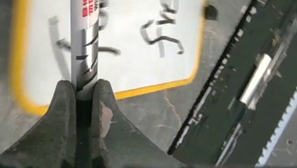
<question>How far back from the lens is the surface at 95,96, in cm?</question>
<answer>Depth: 12.5 centimetres.</answer>
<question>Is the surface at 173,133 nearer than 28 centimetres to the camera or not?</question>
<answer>No.</answer>
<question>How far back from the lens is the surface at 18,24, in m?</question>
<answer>0.192 metres, roughly.</answer>
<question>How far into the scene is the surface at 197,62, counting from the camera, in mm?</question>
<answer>434 millimetres from the camera.</answer>
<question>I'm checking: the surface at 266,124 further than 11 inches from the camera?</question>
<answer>Yes.</answer>
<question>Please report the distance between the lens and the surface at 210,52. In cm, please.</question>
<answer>Its depth is about 47.1 centimetres.</answer>
